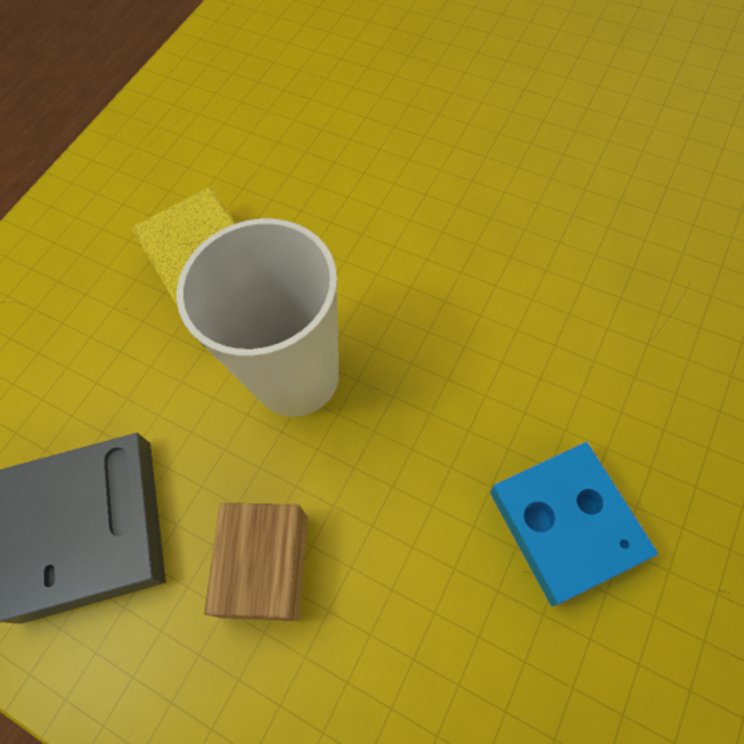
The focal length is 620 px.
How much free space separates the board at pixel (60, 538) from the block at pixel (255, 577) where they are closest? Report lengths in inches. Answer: 1.3
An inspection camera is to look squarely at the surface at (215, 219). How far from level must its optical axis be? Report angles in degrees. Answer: 90
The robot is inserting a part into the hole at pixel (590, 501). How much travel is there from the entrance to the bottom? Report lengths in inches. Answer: 0.6
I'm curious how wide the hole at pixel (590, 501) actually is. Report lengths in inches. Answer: 0.5
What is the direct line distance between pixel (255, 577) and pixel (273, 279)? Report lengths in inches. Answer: 6.0
